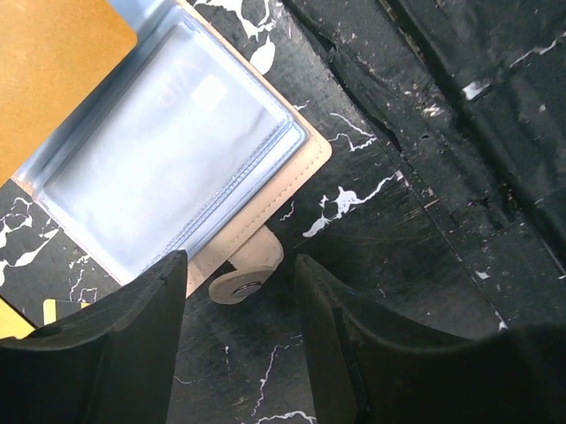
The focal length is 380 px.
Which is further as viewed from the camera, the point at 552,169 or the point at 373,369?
the point at 552,169

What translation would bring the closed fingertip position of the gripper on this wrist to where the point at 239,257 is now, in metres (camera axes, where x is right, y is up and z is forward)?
(-0.001, 0.000, 0.011)

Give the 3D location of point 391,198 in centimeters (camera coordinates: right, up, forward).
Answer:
(4.2, 0.5, 15.5)

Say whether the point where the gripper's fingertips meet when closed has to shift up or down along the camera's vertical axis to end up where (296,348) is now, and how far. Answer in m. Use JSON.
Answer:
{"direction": "down", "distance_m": 0.040}

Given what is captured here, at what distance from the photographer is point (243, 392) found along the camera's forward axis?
0.169m

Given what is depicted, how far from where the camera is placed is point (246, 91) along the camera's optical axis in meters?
0.143

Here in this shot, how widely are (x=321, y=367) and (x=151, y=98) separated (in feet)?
0.366

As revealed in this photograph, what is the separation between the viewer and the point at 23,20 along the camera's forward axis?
0.342 ft

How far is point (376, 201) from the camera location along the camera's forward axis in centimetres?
15.5

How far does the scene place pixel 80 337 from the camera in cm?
6.4

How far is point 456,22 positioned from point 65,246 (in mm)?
183

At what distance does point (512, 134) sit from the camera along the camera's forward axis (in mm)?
154

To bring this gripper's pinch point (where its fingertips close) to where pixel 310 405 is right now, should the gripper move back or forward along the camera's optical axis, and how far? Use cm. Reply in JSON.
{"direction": "forward", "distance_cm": 2.1}

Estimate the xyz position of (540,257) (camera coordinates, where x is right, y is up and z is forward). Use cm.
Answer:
(10.3, -1.8, 16.3)

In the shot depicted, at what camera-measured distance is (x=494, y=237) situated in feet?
0.531

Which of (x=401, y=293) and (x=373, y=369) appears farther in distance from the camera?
(x=401, y=293)

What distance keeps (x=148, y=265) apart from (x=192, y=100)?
0.223 feet

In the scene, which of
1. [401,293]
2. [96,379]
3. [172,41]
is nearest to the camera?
[96,379]

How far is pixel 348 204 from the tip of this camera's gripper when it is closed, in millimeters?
49

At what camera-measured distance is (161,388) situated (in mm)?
106

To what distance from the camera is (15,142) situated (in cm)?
11.5

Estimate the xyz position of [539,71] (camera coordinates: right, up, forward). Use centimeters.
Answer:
(9.4, 5.1, 14.9)

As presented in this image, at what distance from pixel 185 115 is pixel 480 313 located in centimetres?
14.1

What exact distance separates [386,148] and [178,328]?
10.3cm

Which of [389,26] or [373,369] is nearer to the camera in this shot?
[373,369]

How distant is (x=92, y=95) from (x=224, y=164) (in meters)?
0.059

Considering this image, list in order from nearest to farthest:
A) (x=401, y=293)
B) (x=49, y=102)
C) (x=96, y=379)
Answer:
1. (x=96, y=379)
2. (x=49, y=102)
3. (x=401, y=293)
